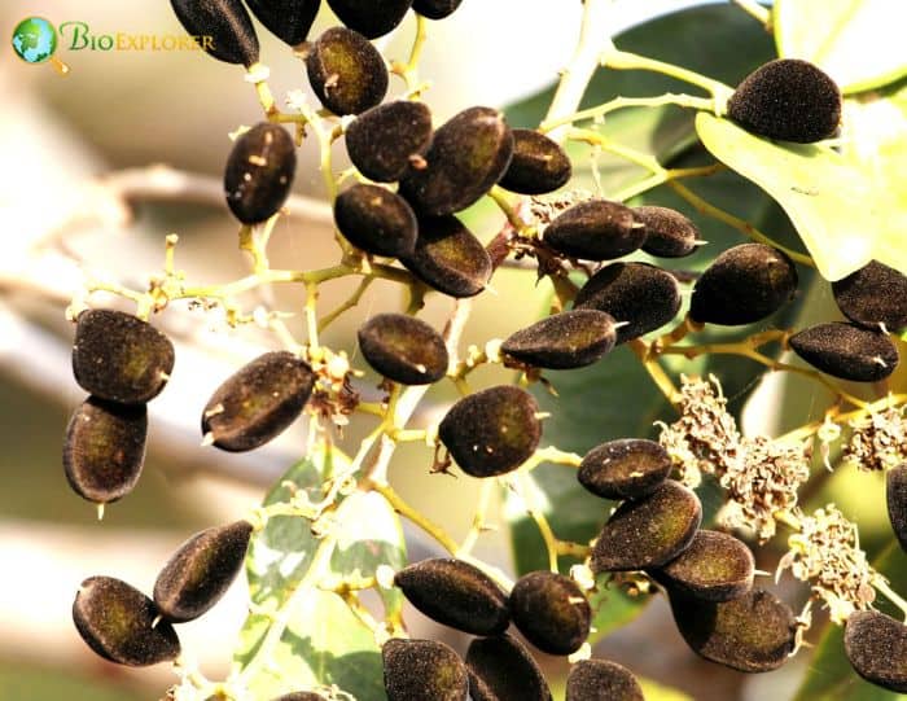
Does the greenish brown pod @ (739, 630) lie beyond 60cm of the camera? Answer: No
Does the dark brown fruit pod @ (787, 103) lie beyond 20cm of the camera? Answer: Yes
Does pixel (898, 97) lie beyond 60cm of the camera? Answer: No
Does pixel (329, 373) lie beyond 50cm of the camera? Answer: No
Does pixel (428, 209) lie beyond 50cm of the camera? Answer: No
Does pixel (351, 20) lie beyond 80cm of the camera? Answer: No
